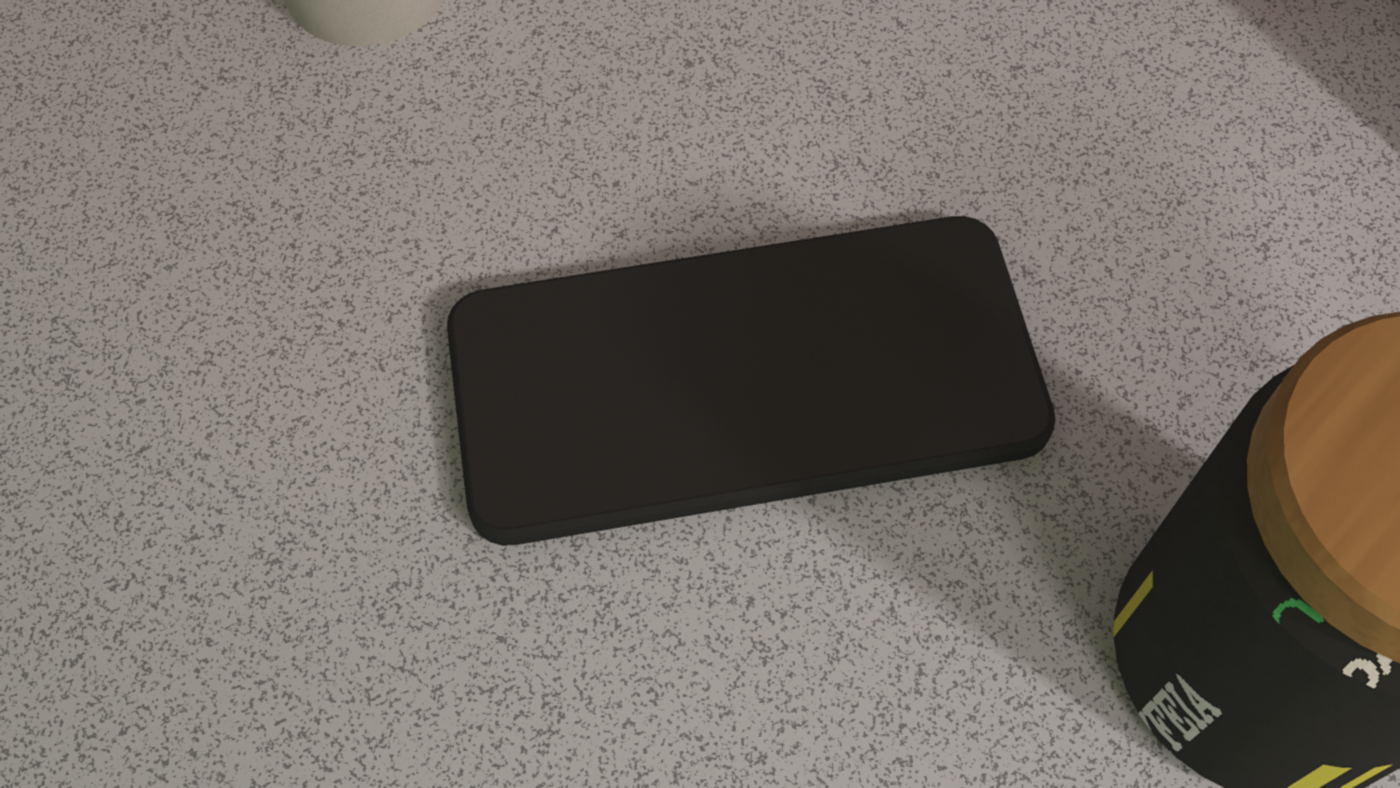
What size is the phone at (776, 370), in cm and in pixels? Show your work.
Physical size ≈ 14.7 cm
Edges: (457, 424), (1027, 329)
Size in the image = √((1027 − 457)² + (424 − 329)²) = 578 px
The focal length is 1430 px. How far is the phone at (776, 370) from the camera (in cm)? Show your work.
Depth = focal length × physical size ÷ size in the image = 1430 × 14.7 ÷ 578 = 36.4 cm
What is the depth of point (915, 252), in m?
0.378
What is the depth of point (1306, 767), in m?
0.286
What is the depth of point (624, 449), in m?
0.352
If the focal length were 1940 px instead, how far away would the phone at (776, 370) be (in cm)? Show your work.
Depth = focal length × physical size ÷ size in the image = 1940 × 14.7 ÷ 578 = 49.3 cm
